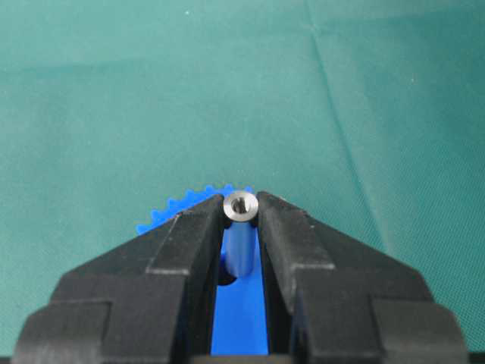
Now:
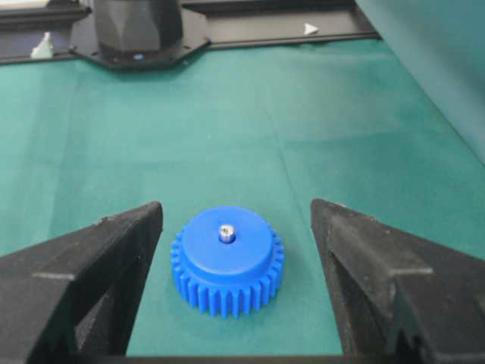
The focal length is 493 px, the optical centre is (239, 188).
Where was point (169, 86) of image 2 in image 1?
out of view
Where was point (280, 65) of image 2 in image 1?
out of view
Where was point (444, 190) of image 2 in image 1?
out of view
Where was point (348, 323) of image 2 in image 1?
on the gripper
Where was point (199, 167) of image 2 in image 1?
[163, 44]
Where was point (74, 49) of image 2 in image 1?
out of view
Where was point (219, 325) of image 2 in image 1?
out of view
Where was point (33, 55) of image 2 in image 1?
out of view
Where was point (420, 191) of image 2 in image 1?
out of view
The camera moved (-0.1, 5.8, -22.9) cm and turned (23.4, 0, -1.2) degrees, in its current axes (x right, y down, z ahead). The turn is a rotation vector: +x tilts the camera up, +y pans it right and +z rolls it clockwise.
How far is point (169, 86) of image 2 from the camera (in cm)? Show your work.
Match in image 1: out of view, so can't triangulate
Depth ≈ 64.8 cm
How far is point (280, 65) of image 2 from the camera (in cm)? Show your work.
Match in image 1: out of view, so can't triangulate
Depth ≈ 69.9 cm
